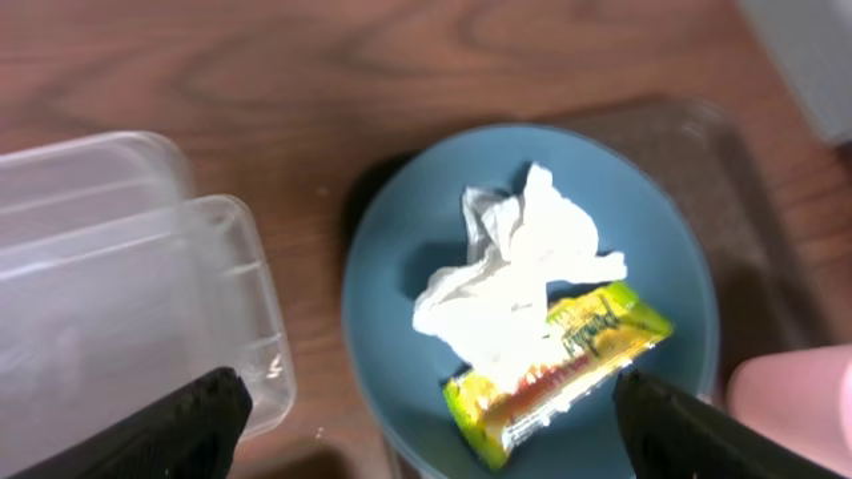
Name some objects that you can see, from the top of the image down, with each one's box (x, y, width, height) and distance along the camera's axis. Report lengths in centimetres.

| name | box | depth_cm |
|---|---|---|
| brown tray | [350, 98, 481, 309] | 29.8 |
| blue plate | [343, 125, 376, 354] | 25.2 |
| clear plastic container | [0, 133, 296, 343] | 24.6 |
| crumpled white tissue | [413, 164, 214, 227] | 24.6 |
| yellow snack wrapper | [443, 282, 231, 188] | 25.4 |
| pink cup | [728, 345, 124, 131] | 22.0 |

